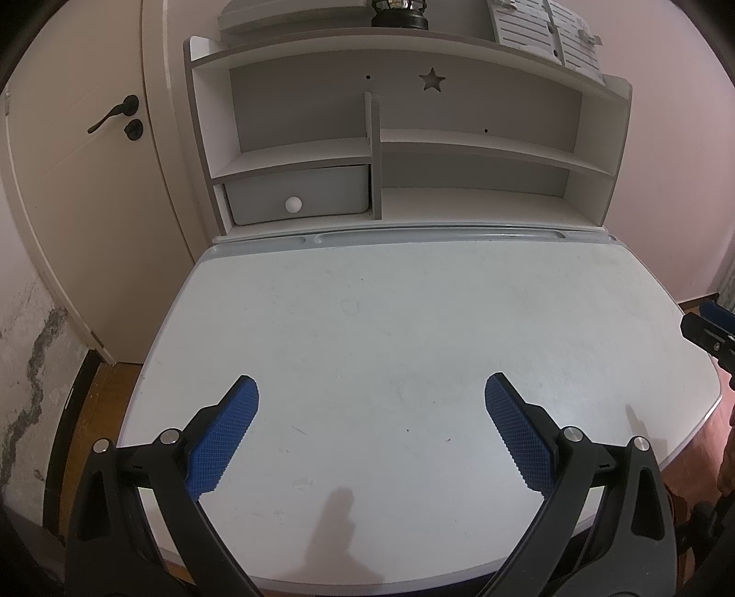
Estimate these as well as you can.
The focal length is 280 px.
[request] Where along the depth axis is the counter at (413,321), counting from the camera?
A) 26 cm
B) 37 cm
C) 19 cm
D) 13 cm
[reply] A
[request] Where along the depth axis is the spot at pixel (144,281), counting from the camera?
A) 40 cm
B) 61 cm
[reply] B
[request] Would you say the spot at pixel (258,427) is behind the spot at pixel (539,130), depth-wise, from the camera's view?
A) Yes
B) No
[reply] B
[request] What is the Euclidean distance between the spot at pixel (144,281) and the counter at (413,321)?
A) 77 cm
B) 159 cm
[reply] A
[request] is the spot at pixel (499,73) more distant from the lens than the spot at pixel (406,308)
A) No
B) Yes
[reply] B
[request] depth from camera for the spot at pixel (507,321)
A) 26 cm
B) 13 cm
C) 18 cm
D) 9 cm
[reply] A
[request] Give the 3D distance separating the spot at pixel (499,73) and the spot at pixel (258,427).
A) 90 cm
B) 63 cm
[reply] B
